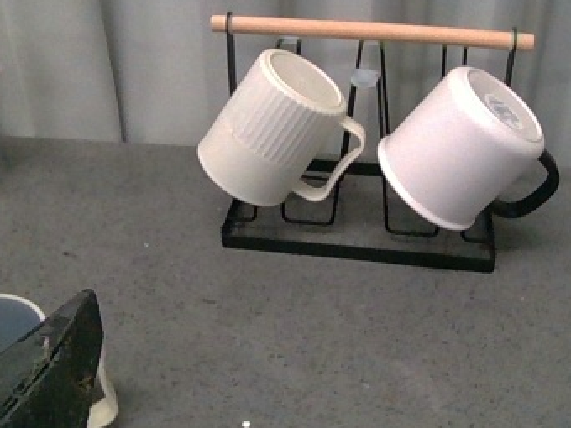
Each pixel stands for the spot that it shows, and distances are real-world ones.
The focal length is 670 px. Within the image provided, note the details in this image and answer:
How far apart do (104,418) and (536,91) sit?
19.97 inches

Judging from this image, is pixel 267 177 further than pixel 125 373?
Yes

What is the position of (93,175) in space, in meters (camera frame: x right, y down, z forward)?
(-0.188, -0.039, 0.663)

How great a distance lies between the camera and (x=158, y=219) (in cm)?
60.3

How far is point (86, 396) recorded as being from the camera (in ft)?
0.313

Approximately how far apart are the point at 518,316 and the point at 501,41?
0.204 m

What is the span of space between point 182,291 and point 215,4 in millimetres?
266

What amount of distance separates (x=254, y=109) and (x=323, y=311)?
15.7 cm

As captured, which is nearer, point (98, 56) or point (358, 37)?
point (358, 37)

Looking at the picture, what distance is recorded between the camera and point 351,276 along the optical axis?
1.750 ft

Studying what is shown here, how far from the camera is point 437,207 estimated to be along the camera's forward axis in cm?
47.8

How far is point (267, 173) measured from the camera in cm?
49.7

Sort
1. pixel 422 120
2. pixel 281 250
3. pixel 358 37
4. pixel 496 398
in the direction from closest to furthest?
pixel 496 398 < pixel 422 120 < pixel 358 37 < pixel 281 250

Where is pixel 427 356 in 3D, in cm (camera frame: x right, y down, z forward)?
(9.8, 9.8, 46.6)

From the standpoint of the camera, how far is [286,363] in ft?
1.520

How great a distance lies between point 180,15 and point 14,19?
16.1 centimetres

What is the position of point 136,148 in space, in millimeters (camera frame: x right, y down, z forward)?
(-155, -69, 705)

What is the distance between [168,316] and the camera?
1.647 feet

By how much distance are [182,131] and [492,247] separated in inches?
13.48

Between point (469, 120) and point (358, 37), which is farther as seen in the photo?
point (358, 37)

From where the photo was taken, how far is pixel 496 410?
42.8 cm

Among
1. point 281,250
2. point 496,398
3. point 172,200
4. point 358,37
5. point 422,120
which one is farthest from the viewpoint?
point 172,200

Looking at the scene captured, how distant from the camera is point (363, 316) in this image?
499 millimetres
